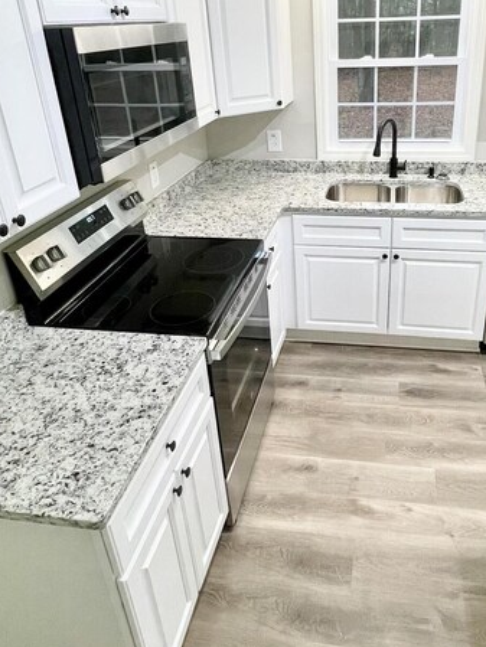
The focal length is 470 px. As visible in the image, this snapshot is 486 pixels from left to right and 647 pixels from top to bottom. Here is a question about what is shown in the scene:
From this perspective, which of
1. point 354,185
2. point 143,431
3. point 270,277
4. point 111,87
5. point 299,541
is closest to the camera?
point 143,431

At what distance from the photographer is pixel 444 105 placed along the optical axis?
2.59 meters

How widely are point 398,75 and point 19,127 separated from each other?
2.28m

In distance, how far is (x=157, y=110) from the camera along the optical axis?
176cm

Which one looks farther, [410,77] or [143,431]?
[410,77]

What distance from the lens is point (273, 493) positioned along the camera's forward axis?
7.07 feet

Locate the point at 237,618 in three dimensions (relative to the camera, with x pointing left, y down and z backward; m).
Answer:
(-0.01, 0.95, -1.79)

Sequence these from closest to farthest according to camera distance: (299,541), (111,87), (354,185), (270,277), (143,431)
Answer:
(143,431) → (111,87) → (299,541) → (270,277) → (354,185)

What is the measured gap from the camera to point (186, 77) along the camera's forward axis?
6.32 ft

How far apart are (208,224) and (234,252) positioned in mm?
404

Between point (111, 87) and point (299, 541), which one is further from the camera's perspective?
point (299, 541)

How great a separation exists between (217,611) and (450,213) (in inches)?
76.8

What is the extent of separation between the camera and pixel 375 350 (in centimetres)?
287

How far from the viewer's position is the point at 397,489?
2.08 m

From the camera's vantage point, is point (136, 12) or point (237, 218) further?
point (237, 218)

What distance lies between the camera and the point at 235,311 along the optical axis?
68.7 inches

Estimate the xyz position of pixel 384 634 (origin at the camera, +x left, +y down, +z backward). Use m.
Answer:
(-0.48, 0.98, -1.67)

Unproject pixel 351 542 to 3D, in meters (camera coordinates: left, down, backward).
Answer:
(-0.43, 0.81, -1.94)

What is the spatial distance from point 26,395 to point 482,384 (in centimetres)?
217

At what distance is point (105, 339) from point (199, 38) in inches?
60.6

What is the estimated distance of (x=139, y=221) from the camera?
87.4 inches

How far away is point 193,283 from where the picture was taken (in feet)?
6.09

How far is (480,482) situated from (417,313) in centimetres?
95
